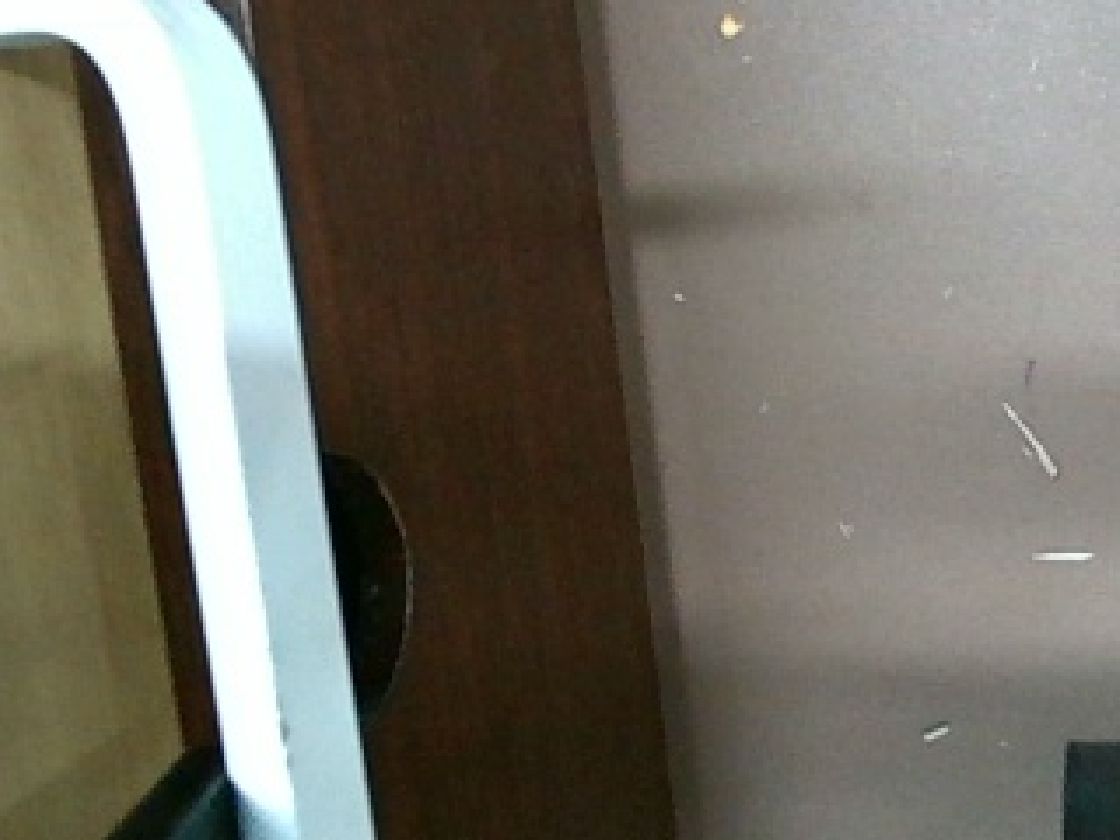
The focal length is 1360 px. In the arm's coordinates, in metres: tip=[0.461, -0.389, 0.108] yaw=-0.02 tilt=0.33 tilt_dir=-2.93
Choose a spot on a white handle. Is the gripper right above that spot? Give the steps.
White handle: at (201, 358)
Spot straight below the gripper: (885, 481)
Error right in the image ≈ -0.031 m
Error up in the image ≈ 0.058 m
Image right, in the arm's axes = (cos(yaw), sin(yaw)) = (cos(-0.02), sin(-0.02)) = (1.000, -0.020)
Image up, in the arm's axes = (-sin(yaw), cos(yaw)) = (0.020, 1.000)
Move = error right · image right + error up · image up = -0.031 · (1.000, -0.020) + 0.058 · (0.020, 1.000) = (-0.030, 0.059) m
New position = tip + move = (0.461, -0.389) + (-0.030, 0.059) = (0.431, -0.330) m
Distance to move = √((-0.030)² + 0.059²) = 0.066 m
Lined up (within 0.02 m)? 0.066 ≥ 0.02, so no
